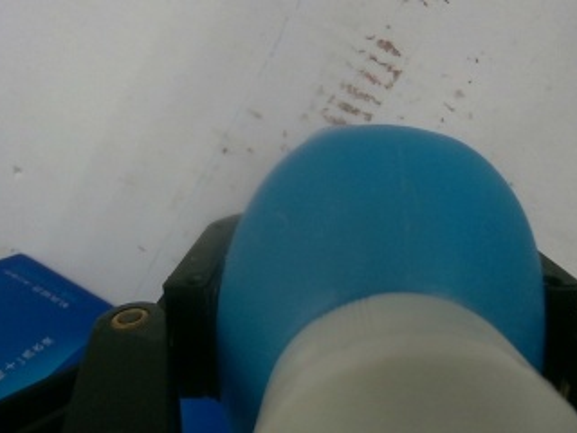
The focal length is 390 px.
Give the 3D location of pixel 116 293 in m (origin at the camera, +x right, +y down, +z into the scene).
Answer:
(-0.127, 0.057, 0.300)

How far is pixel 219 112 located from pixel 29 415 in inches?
8.78

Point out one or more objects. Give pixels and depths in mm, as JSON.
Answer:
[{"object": "bottle", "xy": [384, 244], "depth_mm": 69}, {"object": "blue box", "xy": [6, 316], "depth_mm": 242}]

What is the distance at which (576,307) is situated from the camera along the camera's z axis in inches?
2.98

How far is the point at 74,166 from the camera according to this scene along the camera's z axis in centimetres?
28.4

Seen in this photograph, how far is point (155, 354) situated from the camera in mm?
64

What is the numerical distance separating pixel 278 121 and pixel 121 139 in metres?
0.11

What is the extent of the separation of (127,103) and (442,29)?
212mm

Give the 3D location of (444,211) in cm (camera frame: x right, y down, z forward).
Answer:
(3.0, -0.1, 7.2)

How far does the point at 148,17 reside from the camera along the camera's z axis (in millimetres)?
259

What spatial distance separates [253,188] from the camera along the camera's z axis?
273 millimetres

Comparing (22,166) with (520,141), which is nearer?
(520,141)

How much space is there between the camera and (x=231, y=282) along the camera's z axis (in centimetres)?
7.8

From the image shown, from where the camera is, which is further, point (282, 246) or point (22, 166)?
point (22, 166)

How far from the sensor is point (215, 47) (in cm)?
25.8

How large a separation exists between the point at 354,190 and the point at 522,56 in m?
0.23

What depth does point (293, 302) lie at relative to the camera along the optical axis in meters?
0.07

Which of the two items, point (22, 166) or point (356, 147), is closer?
point (356, 147)
